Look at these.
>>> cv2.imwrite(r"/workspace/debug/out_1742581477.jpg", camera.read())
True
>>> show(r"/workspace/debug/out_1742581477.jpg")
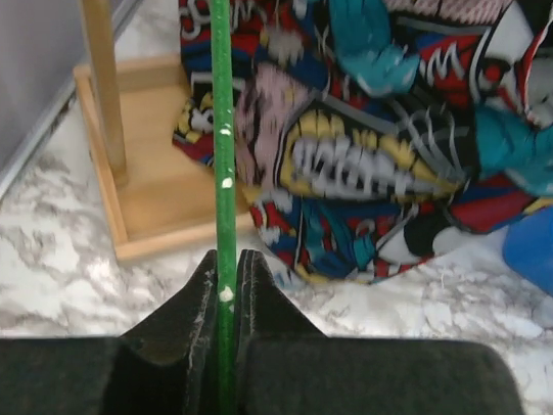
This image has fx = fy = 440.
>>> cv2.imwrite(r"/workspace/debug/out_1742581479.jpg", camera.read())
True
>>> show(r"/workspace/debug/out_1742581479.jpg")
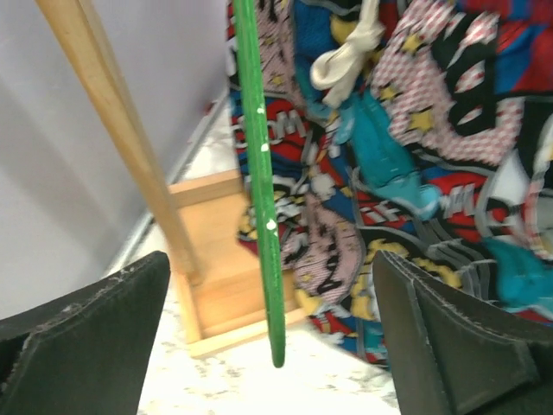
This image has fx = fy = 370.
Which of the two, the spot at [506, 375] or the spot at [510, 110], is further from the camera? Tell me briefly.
The spot at [510, 110] is the more distant one.
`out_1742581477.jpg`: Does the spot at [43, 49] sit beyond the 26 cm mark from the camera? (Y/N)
Y
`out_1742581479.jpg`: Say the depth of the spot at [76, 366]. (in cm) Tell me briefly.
8.3 cm from the camera.
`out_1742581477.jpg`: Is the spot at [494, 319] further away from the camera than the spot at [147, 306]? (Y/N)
Y
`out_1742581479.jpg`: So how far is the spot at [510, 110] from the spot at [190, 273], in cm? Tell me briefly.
About 40.0 cm apart.
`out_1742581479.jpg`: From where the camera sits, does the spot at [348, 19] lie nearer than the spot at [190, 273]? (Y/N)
Y
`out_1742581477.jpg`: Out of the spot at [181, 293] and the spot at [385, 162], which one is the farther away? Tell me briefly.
The spot at [385, 162] is more distant.
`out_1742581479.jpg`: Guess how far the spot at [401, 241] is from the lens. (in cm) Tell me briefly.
The depth is 35.2 cm.
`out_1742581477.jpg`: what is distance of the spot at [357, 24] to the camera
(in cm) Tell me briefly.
That's 31.9 cm.
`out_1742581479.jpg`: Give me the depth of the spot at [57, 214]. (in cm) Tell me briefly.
Its depth is about 42.5 cm.
